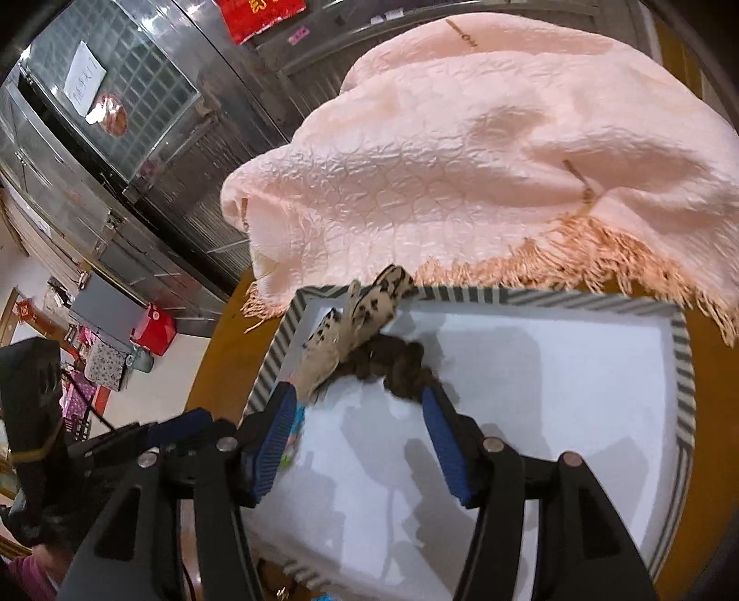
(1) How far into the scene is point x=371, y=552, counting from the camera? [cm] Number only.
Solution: 14.8
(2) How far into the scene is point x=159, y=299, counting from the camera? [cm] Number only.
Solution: 200.0
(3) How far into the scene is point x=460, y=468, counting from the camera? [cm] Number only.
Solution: 7.2
